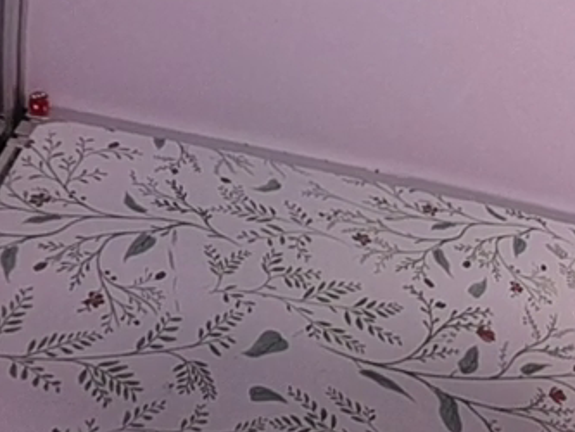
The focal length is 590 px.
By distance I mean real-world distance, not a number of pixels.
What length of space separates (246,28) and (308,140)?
13.0cm

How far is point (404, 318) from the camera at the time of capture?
0.42 meters

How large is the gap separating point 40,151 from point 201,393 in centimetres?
25.6

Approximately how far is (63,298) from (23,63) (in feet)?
0.86

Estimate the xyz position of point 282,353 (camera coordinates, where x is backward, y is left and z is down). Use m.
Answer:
(-0.376, 0.004, 0.089)

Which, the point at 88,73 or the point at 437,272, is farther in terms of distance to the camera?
the point at 88,73

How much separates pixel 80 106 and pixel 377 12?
0.961ft

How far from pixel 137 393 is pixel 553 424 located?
0.932ft

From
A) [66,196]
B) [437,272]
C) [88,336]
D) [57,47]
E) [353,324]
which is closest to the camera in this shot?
[88,336]

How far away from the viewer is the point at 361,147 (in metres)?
0.57

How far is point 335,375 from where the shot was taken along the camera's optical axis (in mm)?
372

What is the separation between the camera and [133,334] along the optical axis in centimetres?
36.0

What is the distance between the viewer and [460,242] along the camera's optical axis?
0.51 m

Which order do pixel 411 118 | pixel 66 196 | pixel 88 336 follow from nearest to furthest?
pixel 88 336 < pixel 66 196 < pixel 411 118

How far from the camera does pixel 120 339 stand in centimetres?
35.4

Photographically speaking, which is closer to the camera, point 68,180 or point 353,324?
point 353,324

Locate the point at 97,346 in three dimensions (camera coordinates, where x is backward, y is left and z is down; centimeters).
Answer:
(-34.6, 11.8, 7.9)

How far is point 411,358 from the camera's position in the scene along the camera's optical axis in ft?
1.30

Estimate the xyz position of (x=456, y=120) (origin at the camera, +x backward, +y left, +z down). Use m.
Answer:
(-0.551, -0.164, -0.094)

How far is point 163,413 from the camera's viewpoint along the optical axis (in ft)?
1.06

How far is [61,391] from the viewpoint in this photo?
0.32 metres

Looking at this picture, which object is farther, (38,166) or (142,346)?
(38,166)

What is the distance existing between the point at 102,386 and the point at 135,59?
12.02 inches
